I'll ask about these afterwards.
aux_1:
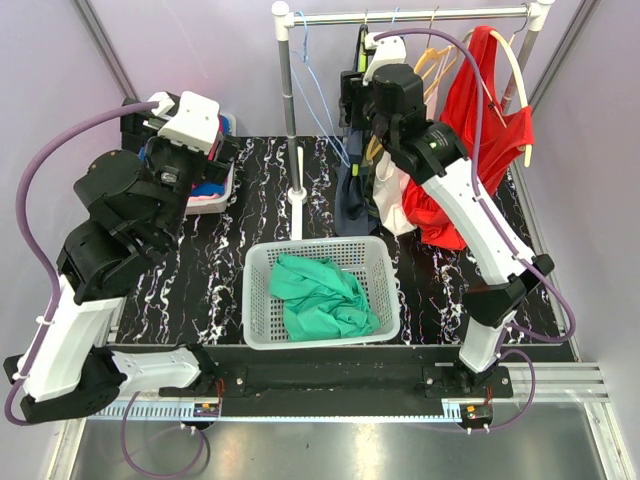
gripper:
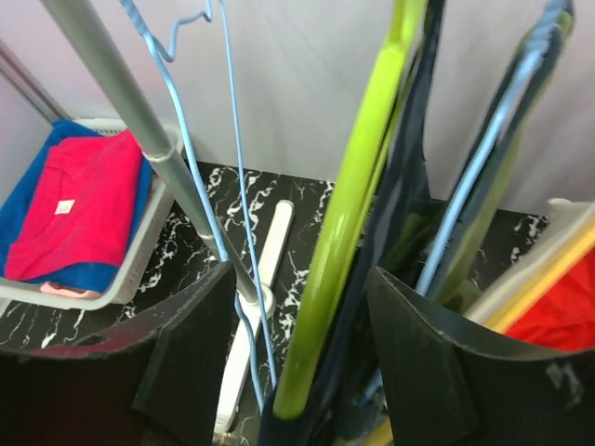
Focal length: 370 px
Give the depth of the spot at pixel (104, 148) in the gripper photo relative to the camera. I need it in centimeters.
62.0
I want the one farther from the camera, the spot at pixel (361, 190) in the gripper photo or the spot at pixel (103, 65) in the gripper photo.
spot at pixel (103, 65) in the gripper photo
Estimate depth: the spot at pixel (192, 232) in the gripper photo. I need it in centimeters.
67.0
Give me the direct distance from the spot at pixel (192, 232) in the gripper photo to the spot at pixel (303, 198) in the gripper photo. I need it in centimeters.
21.4
